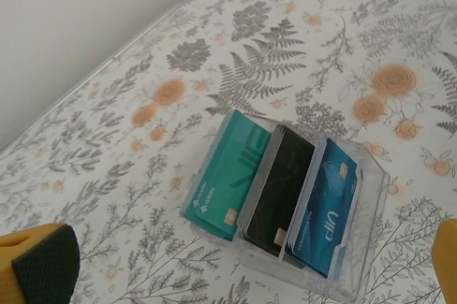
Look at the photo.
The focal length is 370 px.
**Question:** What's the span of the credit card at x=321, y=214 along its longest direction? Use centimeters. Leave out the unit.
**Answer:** 9.1

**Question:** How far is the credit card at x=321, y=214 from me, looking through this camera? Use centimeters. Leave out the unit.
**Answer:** 26.2

